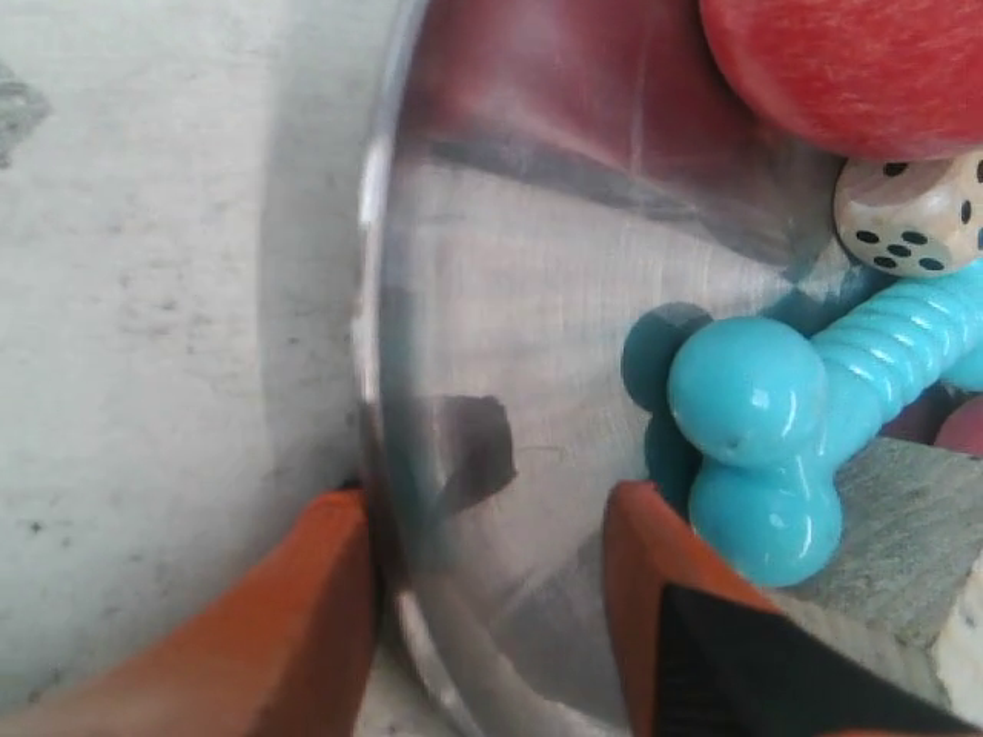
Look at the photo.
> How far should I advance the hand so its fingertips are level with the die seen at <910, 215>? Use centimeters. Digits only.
6.6
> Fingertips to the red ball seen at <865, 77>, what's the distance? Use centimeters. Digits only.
9.6
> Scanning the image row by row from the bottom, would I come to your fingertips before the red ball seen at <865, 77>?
Yes
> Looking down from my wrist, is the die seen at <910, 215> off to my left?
No
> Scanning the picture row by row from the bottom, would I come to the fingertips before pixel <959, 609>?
No
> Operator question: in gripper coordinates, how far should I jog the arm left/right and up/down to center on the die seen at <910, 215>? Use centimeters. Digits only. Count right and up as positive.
9.1, 3.7
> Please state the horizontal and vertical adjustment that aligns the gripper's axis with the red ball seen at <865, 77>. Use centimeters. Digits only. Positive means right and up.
6.0, 6.7
